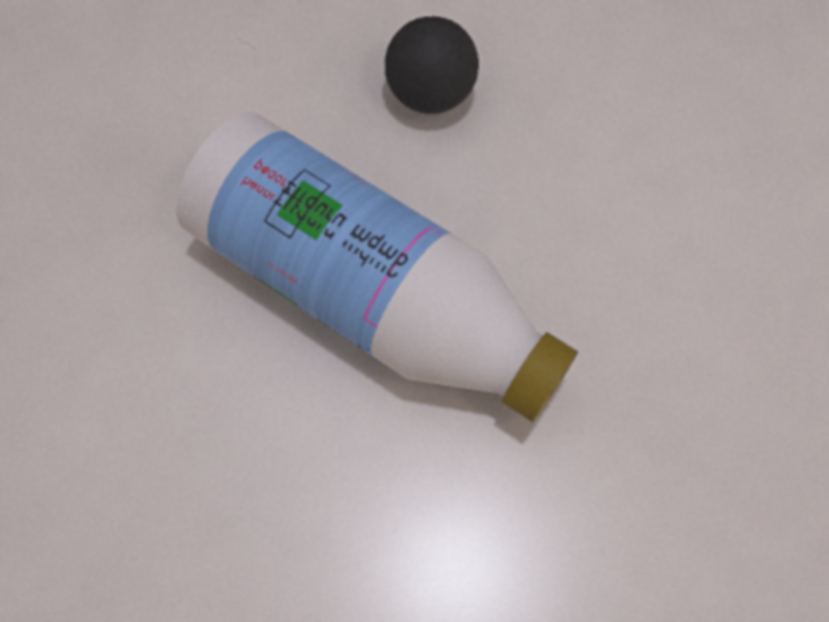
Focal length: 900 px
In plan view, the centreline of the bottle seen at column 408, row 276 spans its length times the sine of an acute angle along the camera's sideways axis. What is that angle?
55°
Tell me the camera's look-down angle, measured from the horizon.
68°
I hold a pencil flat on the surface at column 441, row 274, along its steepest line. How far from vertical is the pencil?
84°
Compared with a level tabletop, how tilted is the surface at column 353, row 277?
32°
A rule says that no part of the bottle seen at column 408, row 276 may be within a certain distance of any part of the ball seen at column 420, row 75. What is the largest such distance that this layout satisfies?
1.8 inches
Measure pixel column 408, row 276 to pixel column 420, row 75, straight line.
3.9 inches
